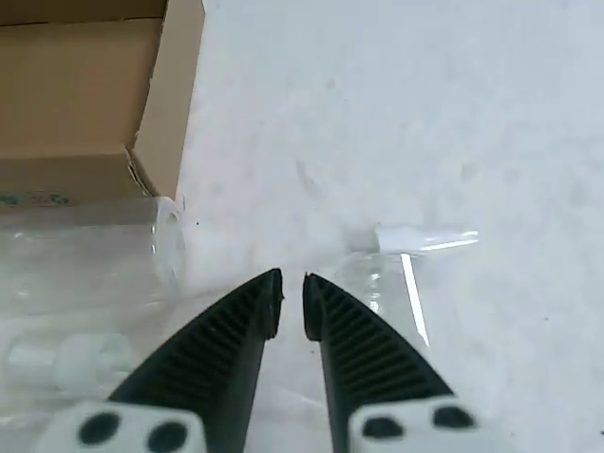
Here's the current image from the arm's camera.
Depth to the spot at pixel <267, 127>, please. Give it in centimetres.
It's 25.4 centimetres away.
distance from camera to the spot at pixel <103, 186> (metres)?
Its depth is about 0.185 metres.
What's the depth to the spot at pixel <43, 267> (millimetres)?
Around 204 millimetres.
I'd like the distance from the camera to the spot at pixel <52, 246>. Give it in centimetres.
I'd estimate 20.9 centimetres.
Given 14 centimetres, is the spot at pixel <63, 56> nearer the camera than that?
No.
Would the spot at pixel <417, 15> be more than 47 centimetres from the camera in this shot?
No.
